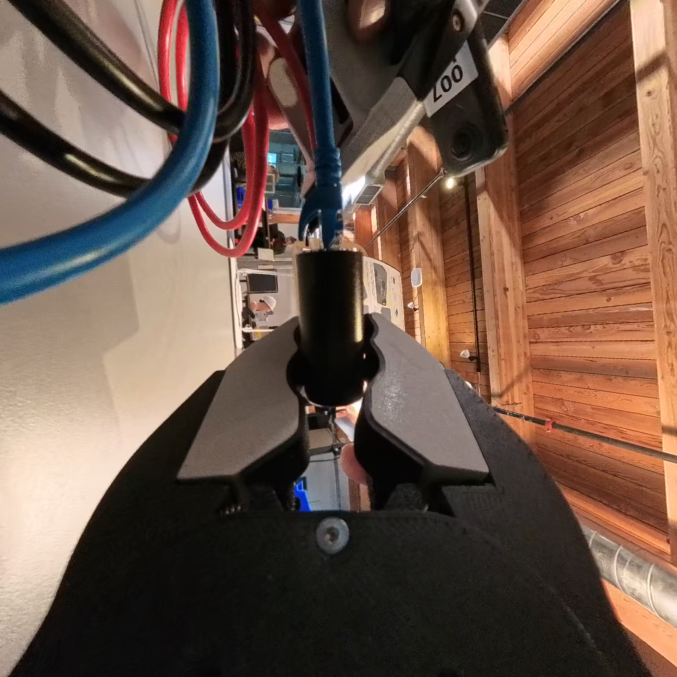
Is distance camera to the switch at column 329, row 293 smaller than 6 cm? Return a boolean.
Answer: false
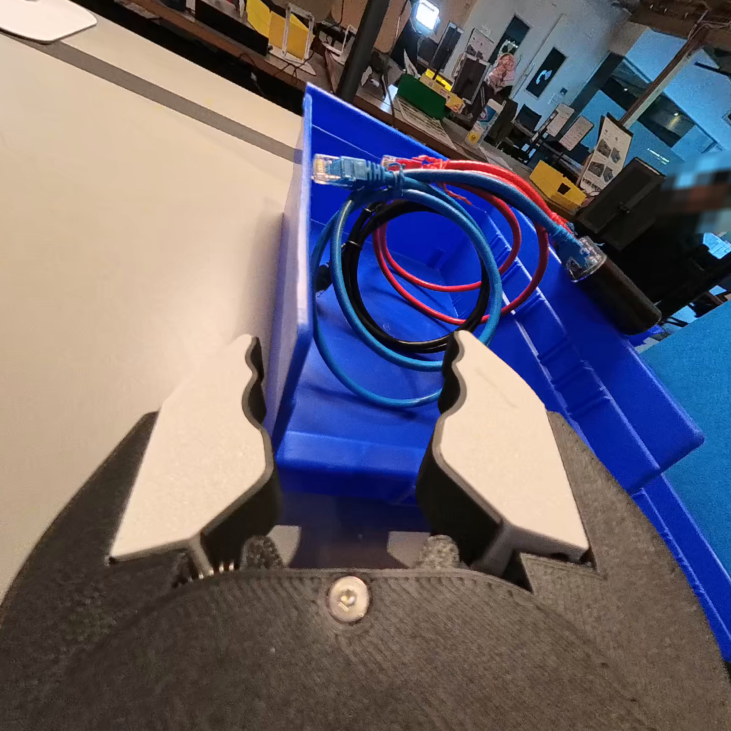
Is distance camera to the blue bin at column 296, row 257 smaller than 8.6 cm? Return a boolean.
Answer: false
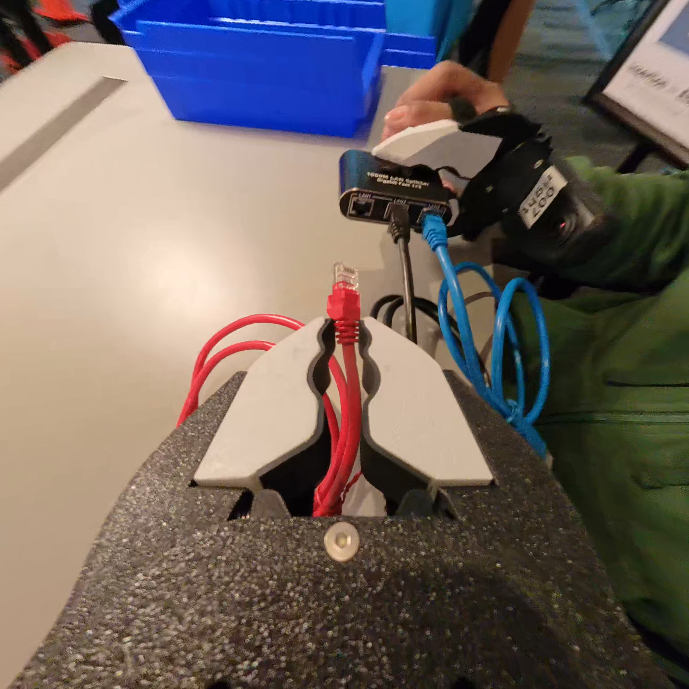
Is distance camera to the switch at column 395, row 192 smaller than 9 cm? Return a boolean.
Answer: false
